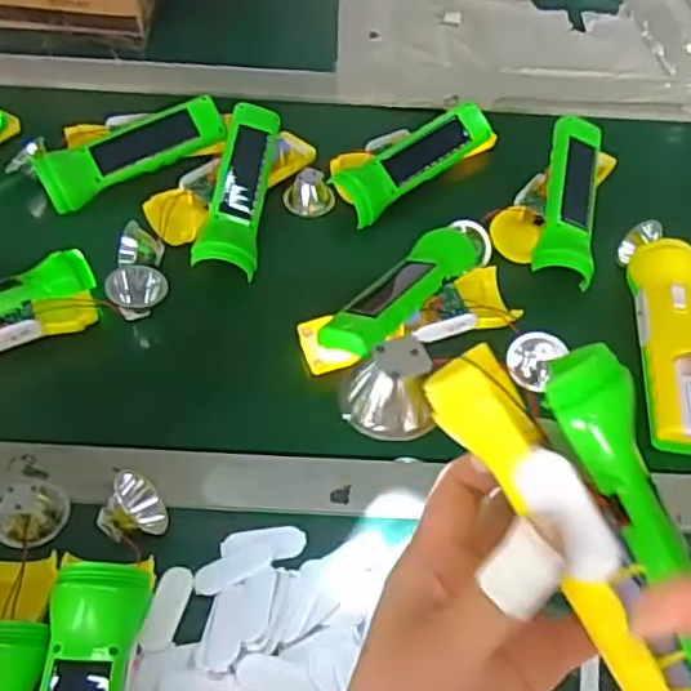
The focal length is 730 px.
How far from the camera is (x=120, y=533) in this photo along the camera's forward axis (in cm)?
42.7

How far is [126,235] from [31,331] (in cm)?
11.0

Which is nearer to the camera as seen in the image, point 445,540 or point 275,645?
point 445,540

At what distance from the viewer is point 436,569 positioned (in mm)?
276

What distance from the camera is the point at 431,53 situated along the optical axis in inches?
30.83

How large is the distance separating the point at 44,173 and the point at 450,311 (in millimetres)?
347

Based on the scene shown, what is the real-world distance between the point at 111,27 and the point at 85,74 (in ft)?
0.21

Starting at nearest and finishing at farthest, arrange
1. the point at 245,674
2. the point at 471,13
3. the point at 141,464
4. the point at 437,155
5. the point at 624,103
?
1. the point at 245,674
2. the point at 141,464
3. the point at 437,155
4. the point at 624,103
5. the point at 471,13

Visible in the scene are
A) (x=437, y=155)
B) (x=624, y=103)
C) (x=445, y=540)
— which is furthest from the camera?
(x=624, y=103)

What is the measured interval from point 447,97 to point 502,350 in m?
0.33

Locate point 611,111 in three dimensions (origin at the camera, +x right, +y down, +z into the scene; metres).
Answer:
(0.269, -0.237, 0.737)

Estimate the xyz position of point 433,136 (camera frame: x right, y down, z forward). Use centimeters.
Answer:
(8.0, -19.0, 66.2)

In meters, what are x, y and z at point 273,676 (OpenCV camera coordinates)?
(-0.038, 0.178, 0.391)

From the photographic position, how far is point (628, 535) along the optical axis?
0.844 ft

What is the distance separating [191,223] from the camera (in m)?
0.60

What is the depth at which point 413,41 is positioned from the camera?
79.4 centimetres

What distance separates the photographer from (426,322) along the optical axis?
1.768 feet

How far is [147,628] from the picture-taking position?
40.3 centimetres

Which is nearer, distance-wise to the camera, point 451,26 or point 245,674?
point 245,674

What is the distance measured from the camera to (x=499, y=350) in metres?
0.53

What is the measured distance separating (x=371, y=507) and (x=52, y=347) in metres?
0.28

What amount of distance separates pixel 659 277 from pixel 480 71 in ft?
1.11

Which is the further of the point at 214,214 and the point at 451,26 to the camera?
the point at 451,26
